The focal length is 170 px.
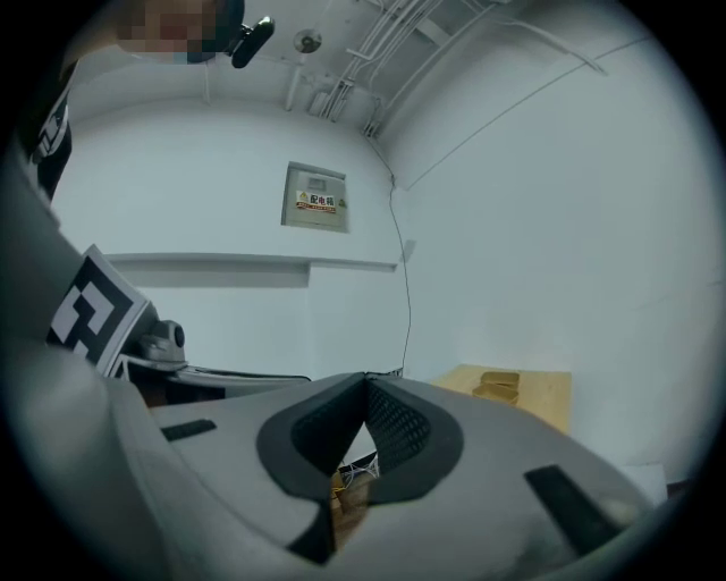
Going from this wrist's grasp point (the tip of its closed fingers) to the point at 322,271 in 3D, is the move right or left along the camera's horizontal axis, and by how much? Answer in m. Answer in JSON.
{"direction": "left", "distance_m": 0.254}

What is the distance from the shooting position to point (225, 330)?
0.792m

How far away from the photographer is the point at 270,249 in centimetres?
86.5

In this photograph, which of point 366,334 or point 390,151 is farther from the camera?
point 390,151

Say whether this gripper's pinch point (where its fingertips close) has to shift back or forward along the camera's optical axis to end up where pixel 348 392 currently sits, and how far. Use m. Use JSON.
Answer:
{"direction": "back", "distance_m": 0.019}

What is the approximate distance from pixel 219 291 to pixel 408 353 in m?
1.367

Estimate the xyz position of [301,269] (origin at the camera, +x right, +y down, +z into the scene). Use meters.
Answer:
(-0.409, -0.124, 1.063)

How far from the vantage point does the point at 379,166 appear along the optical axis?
1.424m

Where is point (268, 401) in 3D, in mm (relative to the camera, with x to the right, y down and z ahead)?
(-44, 51, 64)

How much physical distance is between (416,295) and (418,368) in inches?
22.15

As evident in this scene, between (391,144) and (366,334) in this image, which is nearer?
(366,334)

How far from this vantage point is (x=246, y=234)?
0.811 m

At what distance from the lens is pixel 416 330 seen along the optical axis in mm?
1243

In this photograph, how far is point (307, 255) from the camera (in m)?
0.963

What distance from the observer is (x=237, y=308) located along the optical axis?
84.9cm

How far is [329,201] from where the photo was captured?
3.746 ft

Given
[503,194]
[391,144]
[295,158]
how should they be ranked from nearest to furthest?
[503,194]
[295,158]
[391,144]

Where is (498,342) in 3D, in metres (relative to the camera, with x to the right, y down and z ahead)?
(0.705, 0.282, 0.743)

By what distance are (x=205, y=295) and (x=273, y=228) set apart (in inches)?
21.83

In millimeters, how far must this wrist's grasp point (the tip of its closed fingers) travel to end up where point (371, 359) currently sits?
1093

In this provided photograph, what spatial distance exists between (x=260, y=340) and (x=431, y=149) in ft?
5.855

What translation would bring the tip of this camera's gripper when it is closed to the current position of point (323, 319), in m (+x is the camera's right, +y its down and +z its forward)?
(-0.237, 0.133, 0.898)

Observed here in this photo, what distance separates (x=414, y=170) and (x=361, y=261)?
90.9 cm

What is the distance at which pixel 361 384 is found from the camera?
0.098 m

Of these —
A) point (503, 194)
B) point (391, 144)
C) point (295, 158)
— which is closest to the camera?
point (503, 194)

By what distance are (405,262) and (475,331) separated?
725 millimetres
